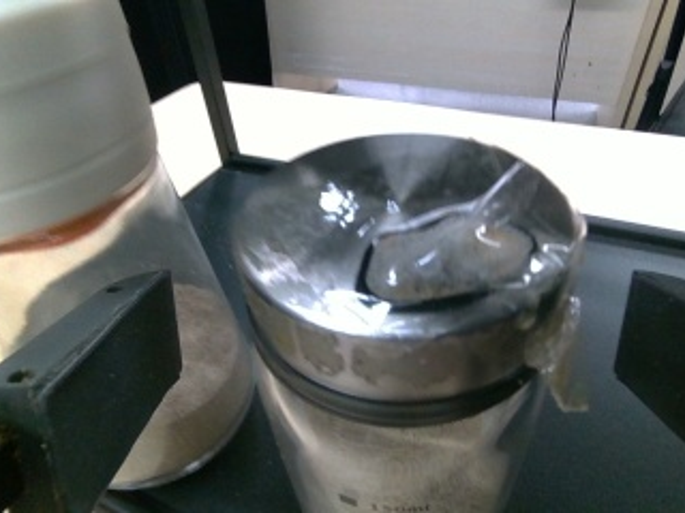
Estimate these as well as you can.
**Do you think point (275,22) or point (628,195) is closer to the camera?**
point (628,195)

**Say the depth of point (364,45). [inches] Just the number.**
64.4

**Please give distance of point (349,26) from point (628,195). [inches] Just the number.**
58.6

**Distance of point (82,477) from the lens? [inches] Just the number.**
2.6

